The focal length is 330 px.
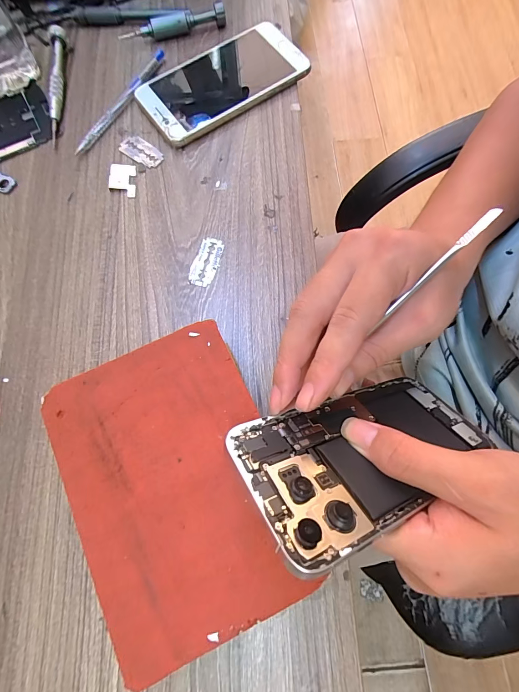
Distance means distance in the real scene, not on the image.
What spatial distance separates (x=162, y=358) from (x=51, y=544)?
0.468ft

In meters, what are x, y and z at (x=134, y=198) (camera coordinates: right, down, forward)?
(-0.107, -0.127, 0.282)

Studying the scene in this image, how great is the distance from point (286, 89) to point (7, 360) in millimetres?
336

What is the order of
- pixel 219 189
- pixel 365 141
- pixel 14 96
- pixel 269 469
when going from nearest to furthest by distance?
1. pixel 269 469
2. pixel 219 189
3. pixel 14 96
4. pixel 365 141

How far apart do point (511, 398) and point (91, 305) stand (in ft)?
1.159

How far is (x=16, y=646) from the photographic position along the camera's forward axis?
19.7cm

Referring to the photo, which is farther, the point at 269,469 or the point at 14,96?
the point at 14,96

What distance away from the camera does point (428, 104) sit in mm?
1262

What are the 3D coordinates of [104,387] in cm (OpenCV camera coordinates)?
(-9.2, 2.5, 19.6)

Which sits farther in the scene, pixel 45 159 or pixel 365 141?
pixel 365 141

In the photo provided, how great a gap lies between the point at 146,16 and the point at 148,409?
1.324 feet

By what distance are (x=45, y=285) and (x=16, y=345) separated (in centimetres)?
5.1

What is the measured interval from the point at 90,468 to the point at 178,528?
0.196ft

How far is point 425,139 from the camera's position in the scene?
40.7 cm

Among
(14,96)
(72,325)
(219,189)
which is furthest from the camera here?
(14,96)

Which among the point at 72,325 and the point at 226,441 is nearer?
the point at 226,441

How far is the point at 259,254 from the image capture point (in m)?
0.265

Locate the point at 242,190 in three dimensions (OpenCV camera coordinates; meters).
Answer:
(-0.015, -0.134, 0.282)

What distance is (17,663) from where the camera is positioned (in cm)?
19.4

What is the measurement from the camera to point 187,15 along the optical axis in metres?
0.326

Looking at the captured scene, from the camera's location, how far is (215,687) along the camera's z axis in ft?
0.623

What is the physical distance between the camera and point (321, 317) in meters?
0.183

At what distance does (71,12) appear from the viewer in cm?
34.2
